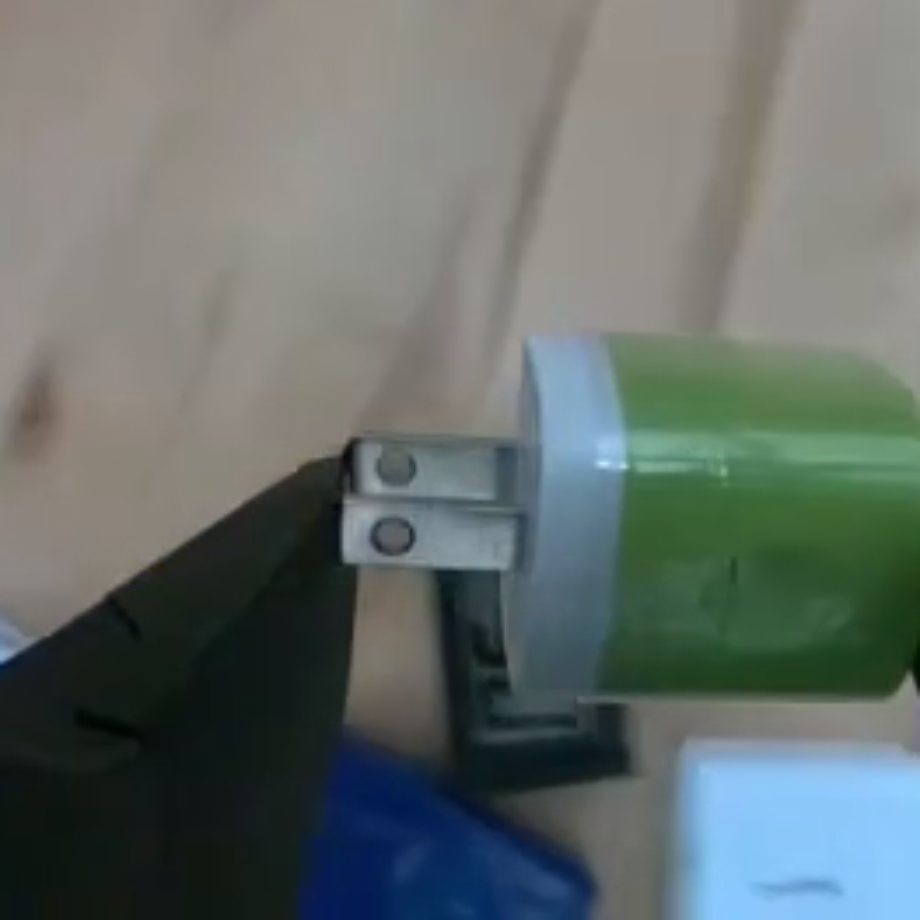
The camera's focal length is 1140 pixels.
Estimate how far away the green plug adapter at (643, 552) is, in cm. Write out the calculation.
Physical size ≈ 2.9 cm
Endpoints: (643, 337), (643, 697)
Size in pixels = 697 - 337 = 360 px
Depth = focal length * physical size / size in pixels = 1140 * 2.9 / 360 = 9.2 cm
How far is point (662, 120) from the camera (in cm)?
23.8
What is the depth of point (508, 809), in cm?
20.9
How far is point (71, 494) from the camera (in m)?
0.214
